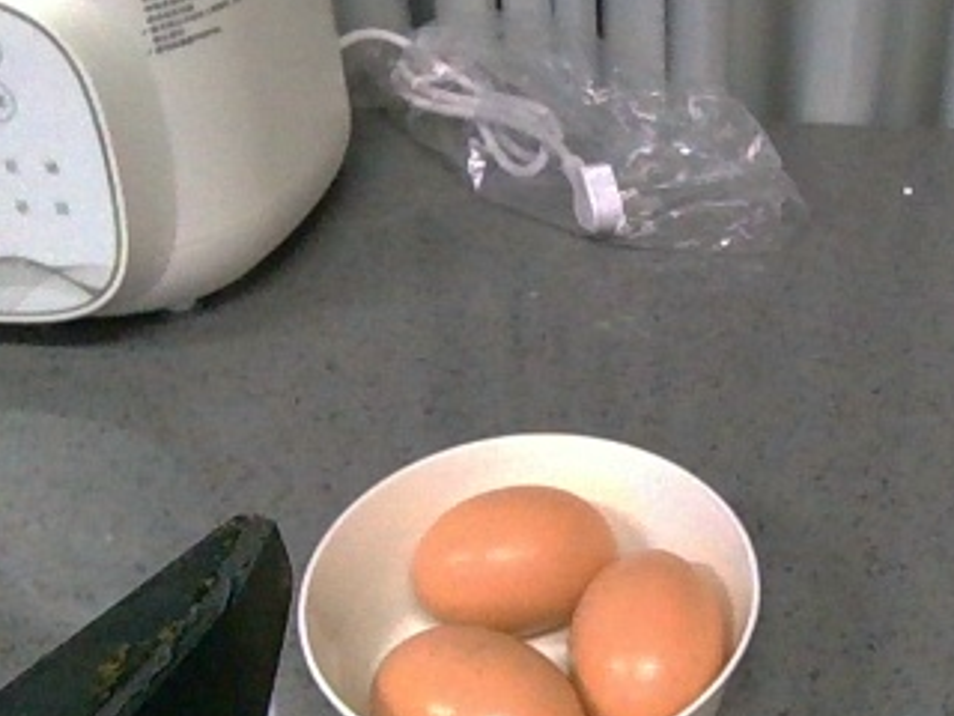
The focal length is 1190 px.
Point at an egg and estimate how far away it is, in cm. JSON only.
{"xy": [511, 556], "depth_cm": 33.1}
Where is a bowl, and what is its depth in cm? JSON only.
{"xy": [359, 610], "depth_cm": 32.9}
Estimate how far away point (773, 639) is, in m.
0.355
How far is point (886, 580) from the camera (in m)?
0.378
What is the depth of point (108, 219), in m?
0.441
